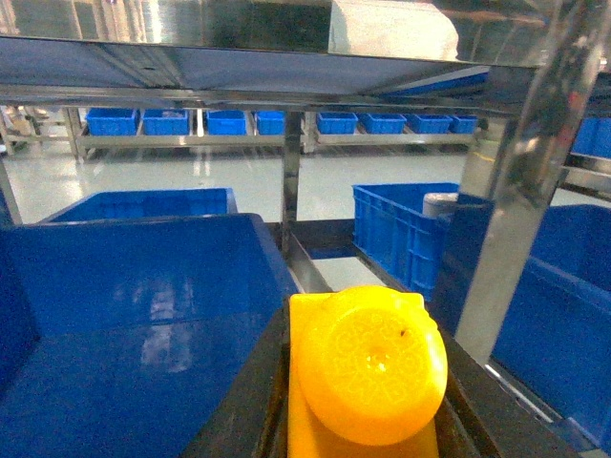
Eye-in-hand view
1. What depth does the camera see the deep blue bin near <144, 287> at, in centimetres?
57.3 cm
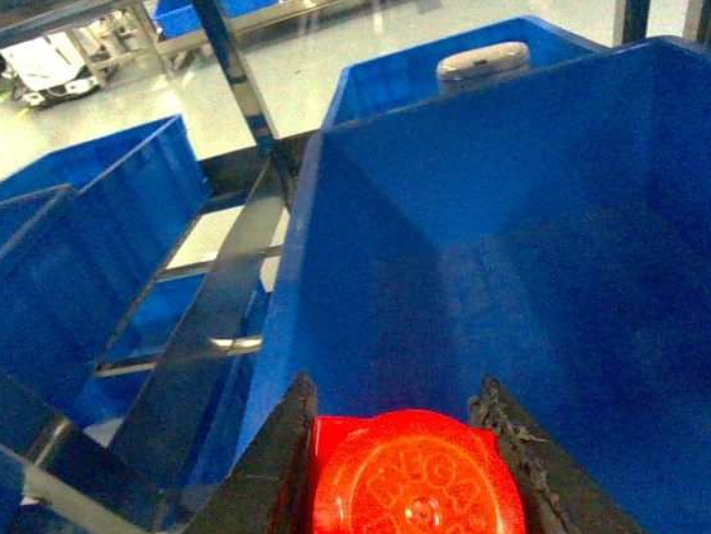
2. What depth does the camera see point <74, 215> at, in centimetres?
60.1 cm
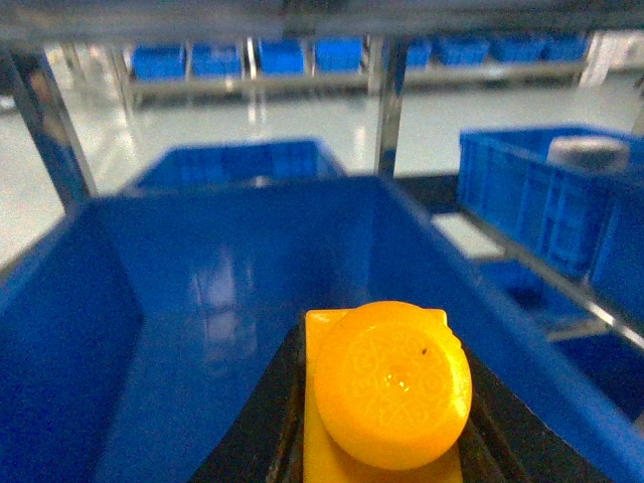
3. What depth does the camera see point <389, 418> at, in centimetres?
6.2 cm
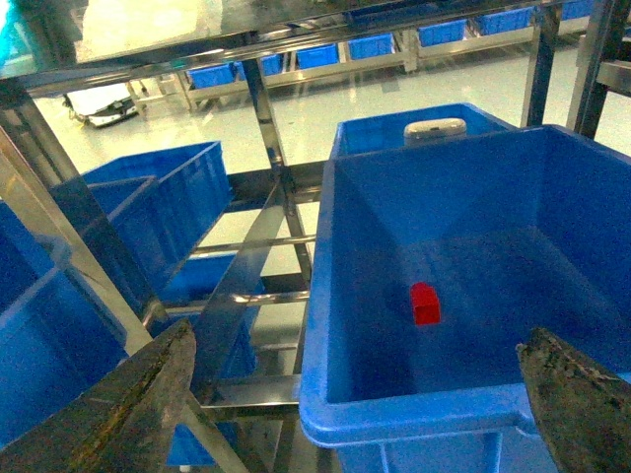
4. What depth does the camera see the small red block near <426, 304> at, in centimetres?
50.1 cm
